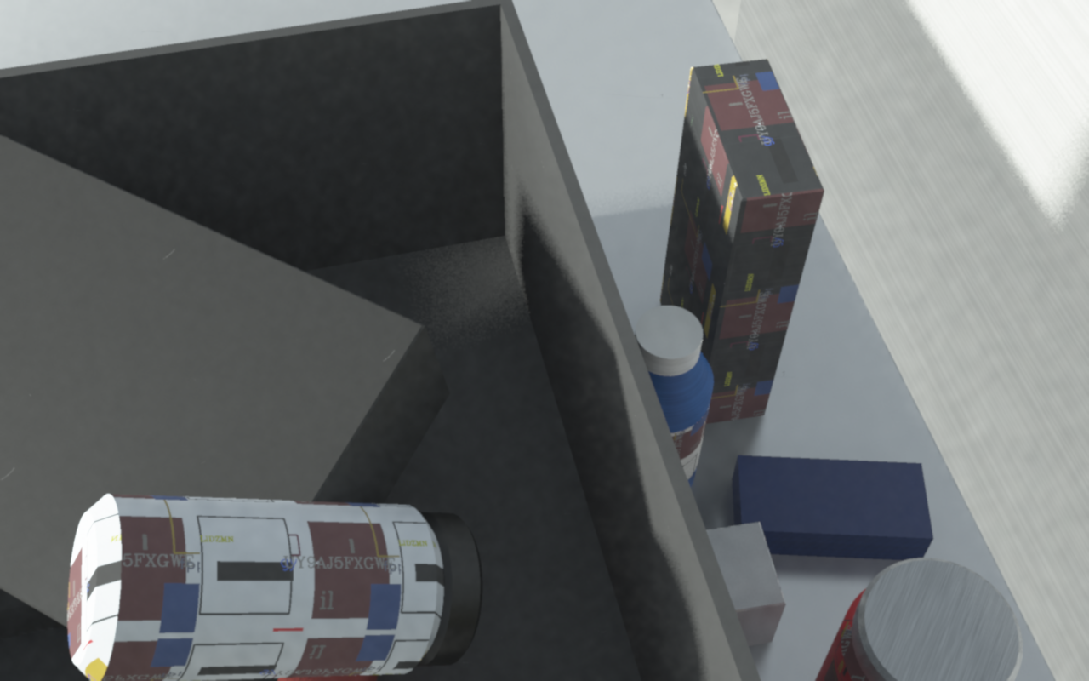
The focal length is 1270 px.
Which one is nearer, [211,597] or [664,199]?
[211,597]

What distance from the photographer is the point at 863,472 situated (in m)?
0.626

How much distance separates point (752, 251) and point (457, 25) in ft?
0.607

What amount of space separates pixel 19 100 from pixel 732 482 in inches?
15.43

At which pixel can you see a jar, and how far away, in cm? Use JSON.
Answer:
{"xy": [268, 589], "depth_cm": 40.9}

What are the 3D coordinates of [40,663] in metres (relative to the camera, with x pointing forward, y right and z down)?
(0.583, -0.232, 0.149)

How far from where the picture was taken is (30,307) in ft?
1.615

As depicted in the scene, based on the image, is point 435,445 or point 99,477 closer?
point 99,477

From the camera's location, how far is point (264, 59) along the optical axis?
0.605 m

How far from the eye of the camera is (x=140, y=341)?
48.1 centimetres

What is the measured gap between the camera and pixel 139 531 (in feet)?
1.302

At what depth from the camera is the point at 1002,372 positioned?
980mm

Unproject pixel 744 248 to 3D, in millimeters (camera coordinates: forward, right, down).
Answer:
(559, 88, -41)

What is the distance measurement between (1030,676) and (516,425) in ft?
0.906

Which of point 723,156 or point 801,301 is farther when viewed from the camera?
point 801,301

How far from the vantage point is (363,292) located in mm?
719

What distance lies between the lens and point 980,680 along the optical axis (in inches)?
17.63

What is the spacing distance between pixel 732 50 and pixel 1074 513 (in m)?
0.415
